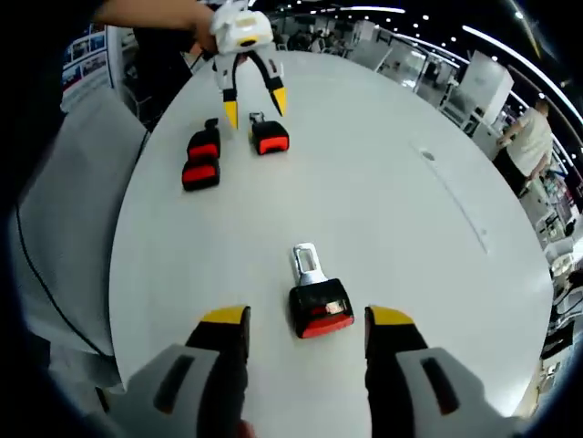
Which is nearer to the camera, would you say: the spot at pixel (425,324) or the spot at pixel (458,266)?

the spot at pixel (425,324)

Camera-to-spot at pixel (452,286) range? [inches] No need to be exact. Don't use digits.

seven inches

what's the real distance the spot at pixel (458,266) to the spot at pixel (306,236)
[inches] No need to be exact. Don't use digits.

nine inches

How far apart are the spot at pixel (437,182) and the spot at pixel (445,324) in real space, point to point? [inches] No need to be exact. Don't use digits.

ten inches

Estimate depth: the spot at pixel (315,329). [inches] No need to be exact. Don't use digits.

five inches

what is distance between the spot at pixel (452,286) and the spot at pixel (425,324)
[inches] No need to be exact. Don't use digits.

three inches

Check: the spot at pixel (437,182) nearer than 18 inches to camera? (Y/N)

Y

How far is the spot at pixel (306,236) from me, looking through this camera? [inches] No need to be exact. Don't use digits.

eight inches

